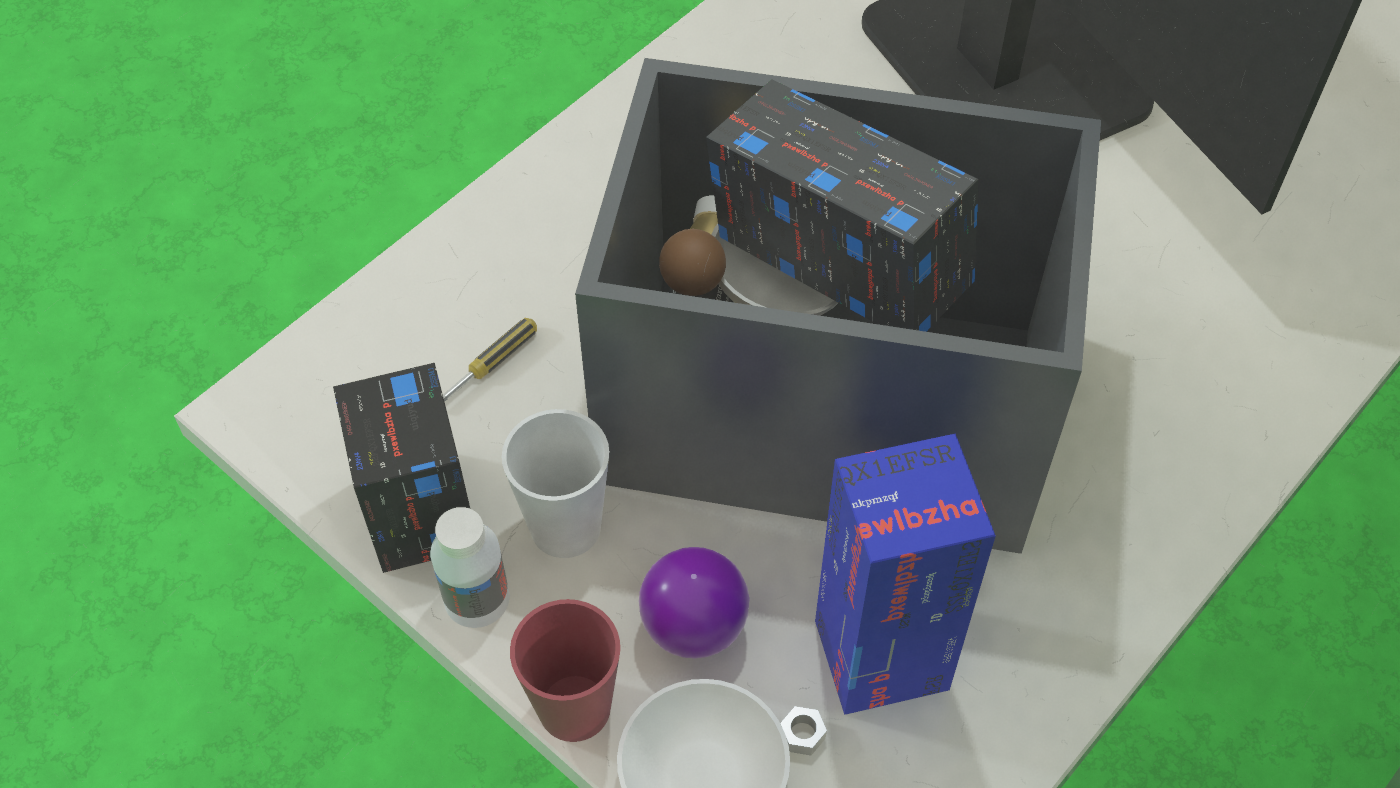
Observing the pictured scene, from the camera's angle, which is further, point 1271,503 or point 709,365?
point 1271,503

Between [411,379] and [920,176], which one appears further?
[411,379]

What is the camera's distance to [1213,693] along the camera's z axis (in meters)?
1.876

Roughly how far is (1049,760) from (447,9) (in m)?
1.764

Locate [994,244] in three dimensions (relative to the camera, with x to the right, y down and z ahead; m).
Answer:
(0.207, -0.105, 1.168)

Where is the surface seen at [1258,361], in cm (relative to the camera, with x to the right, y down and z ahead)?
(41.4, -2.4, 122.8)

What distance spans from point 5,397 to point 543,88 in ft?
2.785

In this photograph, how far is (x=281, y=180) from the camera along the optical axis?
2.309 meters

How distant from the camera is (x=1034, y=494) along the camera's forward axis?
42.25 inches

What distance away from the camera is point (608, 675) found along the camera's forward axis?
99.2cm

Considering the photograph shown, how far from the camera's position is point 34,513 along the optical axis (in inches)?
79.19

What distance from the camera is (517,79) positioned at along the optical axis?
7.930 ft

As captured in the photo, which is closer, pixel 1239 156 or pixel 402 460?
pixel 402 460

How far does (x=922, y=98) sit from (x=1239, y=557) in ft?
1.258

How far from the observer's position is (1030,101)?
4.468ft

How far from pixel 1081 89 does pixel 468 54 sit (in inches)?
50.60

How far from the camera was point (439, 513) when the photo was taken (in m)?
1.089
